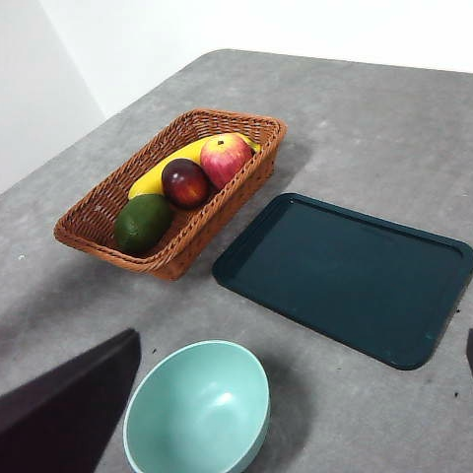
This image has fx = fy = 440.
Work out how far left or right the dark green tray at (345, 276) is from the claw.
4.6 centimeters to the right
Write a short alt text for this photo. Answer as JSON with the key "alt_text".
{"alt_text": "A basket of fruit beside a dark tray and a mint green bowl"}
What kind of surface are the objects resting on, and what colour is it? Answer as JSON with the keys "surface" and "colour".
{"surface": "tabletop", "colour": "grey"}
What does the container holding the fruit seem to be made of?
Woven wicker or a wicker-like material
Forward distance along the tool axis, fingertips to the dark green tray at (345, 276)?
around 33.6 centimeters
